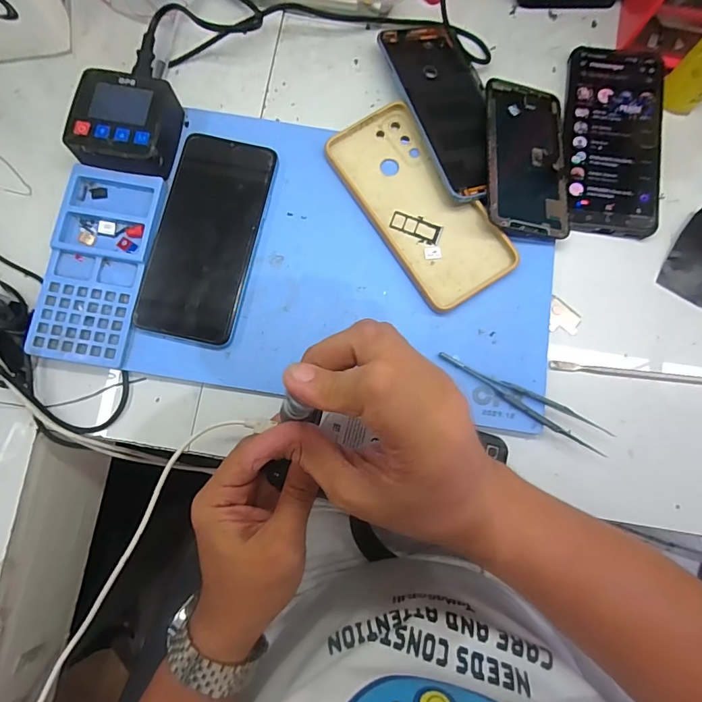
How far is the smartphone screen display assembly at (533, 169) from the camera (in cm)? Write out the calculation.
Edges: (517, 83), (529, 236)
Physical size across the view ~ 12.3 cm
Size in the image = sqrt((529 - 517)**2 + (236 - 83)**2) = 153 px
Focal length ~ 440 px
Depth = focal length * physical size / size in the image = 440 * 12.3 / 153 = 35.4 cm
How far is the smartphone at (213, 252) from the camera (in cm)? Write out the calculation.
Edges: (231, 140), (177, 338)
Physical size across the view ~ 16.0 cm
Size in the image = sqrt((231 - 177)**2 + (338 - 140)**2) = 205 px
Depth = focal length * physical size / size in the image = 440 * 16.0 / 205 = 34.3 cm
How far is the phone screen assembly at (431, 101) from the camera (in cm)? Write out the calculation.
Edges: (404, 30), (484, 197)
Physical size across the view ~ 15.2 cm
Size in the image = sqrt((484 - 404)**2 + (197 - 30)**2) = 185 px
Depth = focal length * physical size / size in the image = 440 * 15.2 / 185 = 36.2 cm
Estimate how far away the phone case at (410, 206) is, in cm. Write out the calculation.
Edges: (361, 119), (481, 290)
Physical size across the view ~ 16.7 cm
Size in the image = sqrt((481 - 361)**2 + (290 - 119)**2) = 209 px
Depth = focal length * physical size / size in the image = 440 * 16.7 / 209 = 35.2 cm
